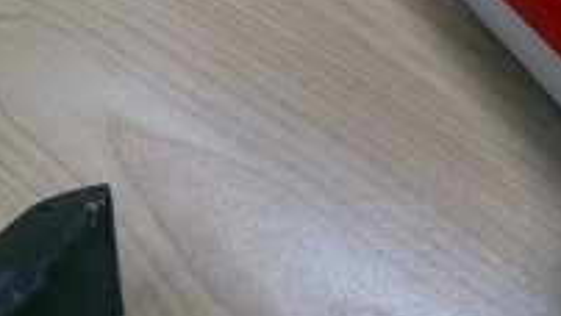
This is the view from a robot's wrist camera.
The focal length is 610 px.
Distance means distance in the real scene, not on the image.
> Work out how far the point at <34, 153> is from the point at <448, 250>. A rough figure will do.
~8 centimeters.
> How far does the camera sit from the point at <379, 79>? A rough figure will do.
~12 centimeters.
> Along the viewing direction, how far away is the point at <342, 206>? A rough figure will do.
~11 centimeters.
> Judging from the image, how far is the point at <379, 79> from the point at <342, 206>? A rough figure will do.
~3 centimeters.
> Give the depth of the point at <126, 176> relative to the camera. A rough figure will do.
~12 centimeters.
